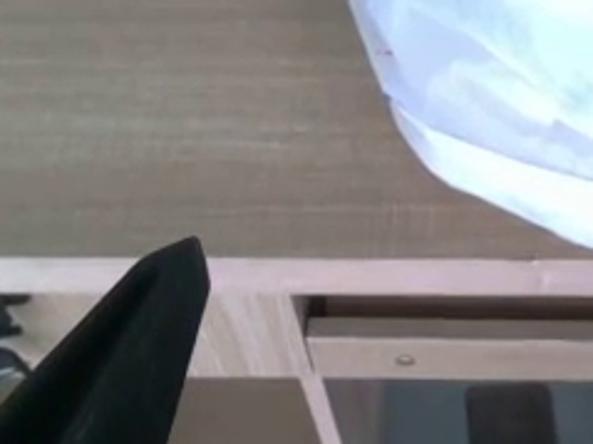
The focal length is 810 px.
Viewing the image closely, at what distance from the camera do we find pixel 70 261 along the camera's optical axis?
36.9 cm

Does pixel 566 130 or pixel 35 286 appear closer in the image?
pixel 566 130

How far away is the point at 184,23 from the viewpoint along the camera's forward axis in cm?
45.8

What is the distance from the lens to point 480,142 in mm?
309

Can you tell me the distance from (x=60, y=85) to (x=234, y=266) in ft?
0.483

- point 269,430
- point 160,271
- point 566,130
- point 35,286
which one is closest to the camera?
point 160,271

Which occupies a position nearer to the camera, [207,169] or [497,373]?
[207,169]

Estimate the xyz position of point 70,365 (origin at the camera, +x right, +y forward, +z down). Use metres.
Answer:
(-0.026, 0.102, 0.017)

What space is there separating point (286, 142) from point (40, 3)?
0.176 m

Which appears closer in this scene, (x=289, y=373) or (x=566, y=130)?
(x=566, y=130)

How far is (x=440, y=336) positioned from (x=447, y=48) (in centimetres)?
17.6

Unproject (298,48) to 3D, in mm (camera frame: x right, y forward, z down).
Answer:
(3, 436, -90)

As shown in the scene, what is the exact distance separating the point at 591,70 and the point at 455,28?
5.3 centimetres

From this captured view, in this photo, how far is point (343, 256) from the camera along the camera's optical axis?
1.149 feet

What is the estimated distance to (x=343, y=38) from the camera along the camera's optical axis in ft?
1.437

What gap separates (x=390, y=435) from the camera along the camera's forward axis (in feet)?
3.297

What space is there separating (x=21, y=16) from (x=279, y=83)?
152mm

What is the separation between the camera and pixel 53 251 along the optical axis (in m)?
0.371

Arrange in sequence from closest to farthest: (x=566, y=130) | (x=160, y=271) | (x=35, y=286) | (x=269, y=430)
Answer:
(x=160, y=271) < (x=566, y=130) < (x=35, y=286) < (x=269, y=430)

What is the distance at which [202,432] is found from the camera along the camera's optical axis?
2.947ft

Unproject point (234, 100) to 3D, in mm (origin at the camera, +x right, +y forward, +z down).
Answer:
(-28, 418, -59)

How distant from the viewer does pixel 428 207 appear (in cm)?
36.3

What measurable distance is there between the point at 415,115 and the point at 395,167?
0.064 metres
